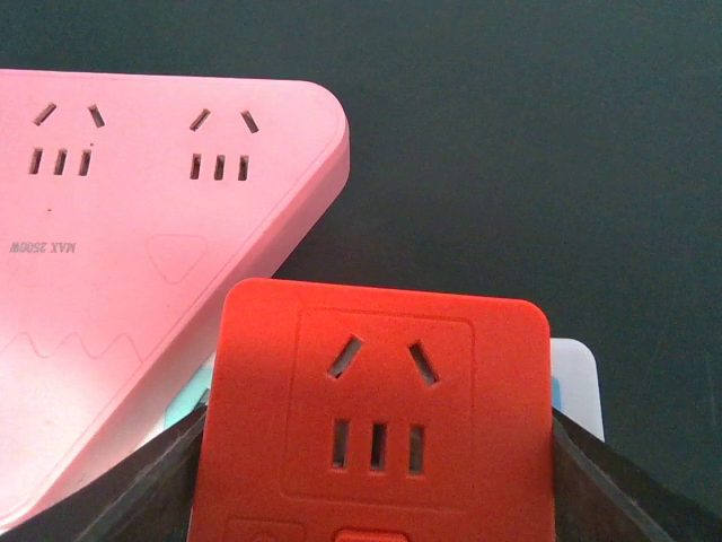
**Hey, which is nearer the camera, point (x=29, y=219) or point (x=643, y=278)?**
Point (x=29, y=219).

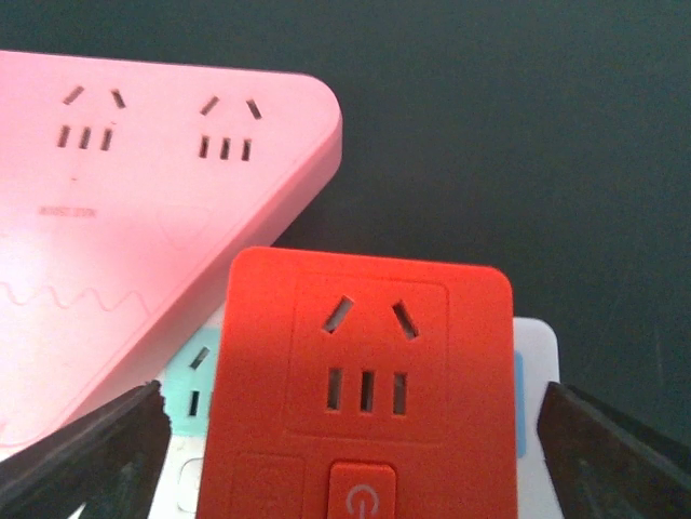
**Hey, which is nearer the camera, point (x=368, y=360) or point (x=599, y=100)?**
Point (x=368, y=360).

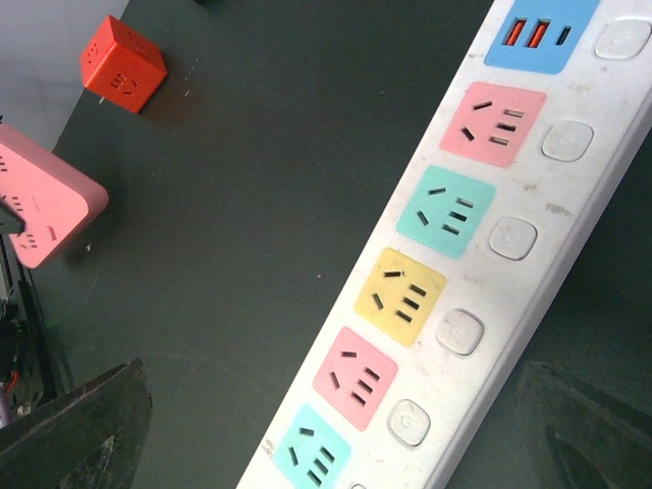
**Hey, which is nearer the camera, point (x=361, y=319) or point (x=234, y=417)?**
Point (x=361, y=319).

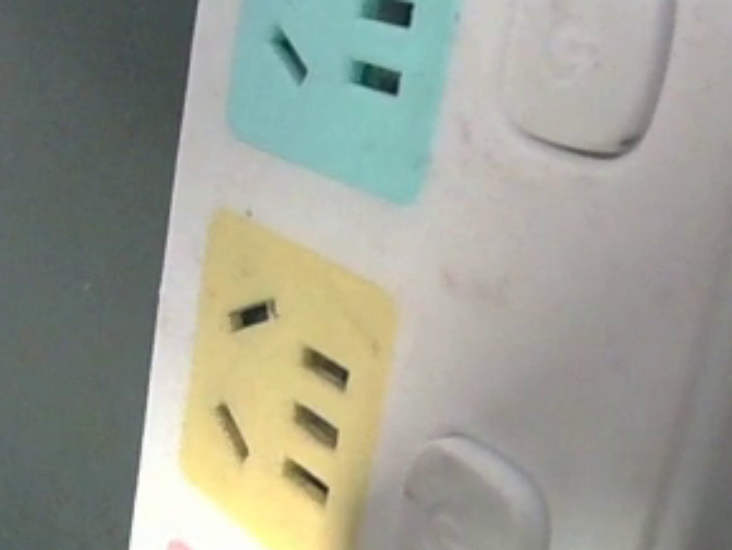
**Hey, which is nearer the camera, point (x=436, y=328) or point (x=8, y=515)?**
Point (x=436, y=328).

